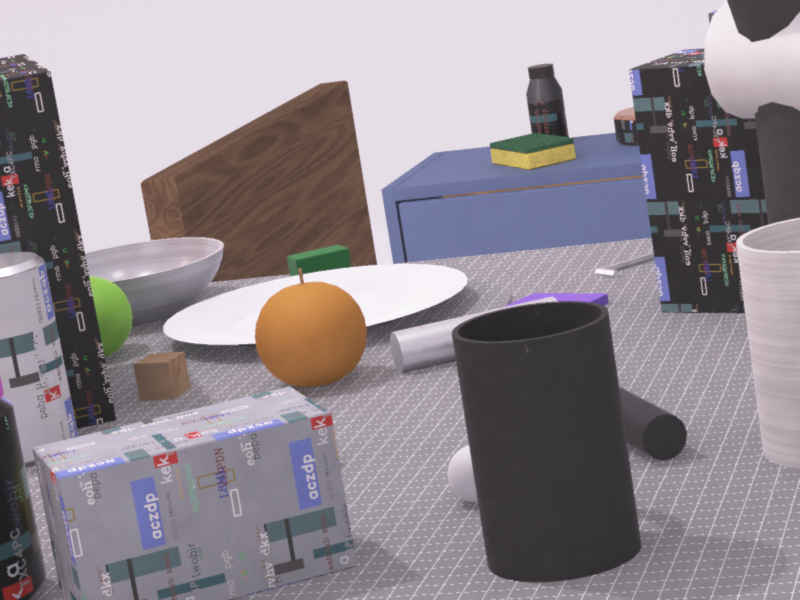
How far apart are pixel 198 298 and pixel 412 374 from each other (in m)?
0.388

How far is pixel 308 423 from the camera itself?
110.8cm

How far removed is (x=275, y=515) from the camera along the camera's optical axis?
1.110m

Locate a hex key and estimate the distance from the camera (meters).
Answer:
(623,265), 1.688 meters

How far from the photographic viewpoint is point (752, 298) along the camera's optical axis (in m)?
1.168

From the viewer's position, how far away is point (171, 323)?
1.684 m

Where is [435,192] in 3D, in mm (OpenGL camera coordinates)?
(40, 121, -2616)

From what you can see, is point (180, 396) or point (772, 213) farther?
point (180, 396)

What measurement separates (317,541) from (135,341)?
61.8 cm

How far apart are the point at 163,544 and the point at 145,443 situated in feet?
0.162

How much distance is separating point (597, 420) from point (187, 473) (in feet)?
0.637

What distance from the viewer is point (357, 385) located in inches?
58.19

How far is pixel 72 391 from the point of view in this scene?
1476 millimetres

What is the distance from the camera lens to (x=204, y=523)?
1.098 metres

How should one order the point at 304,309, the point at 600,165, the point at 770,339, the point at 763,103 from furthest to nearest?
1. the point at 600,165
2. the point at 304,309
3. the point at 763,103
4. the point at 770,339

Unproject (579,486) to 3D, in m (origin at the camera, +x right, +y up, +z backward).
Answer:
(0.081, -0.084, -1.055)

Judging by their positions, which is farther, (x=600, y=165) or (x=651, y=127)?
(x=600, y=165)

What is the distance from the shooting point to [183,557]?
1.097 m
